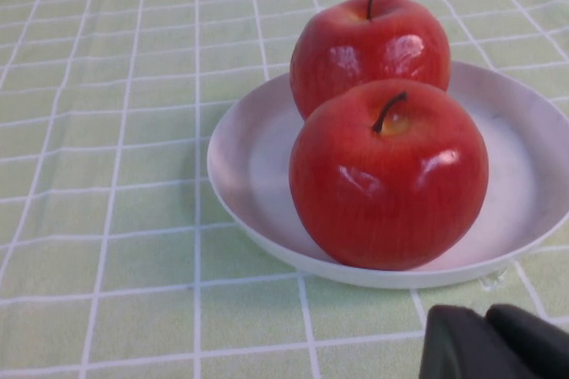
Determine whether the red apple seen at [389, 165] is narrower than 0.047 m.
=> Nope
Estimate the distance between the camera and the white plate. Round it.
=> Approx. 0.33 m
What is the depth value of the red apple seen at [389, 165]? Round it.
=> Approx. 0.23 m
